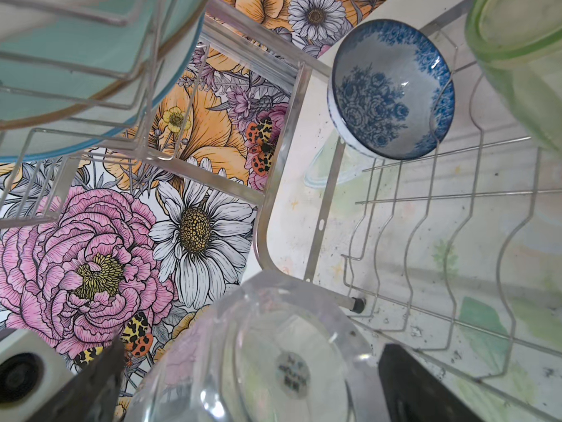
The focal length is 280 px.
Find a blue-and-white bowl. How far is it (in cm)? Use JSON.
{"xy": [391, 74], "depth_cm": 28.1}
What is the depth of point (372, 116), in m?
0.29
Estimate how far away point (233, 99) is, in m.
0.74
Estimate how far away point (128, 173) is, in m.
0.64
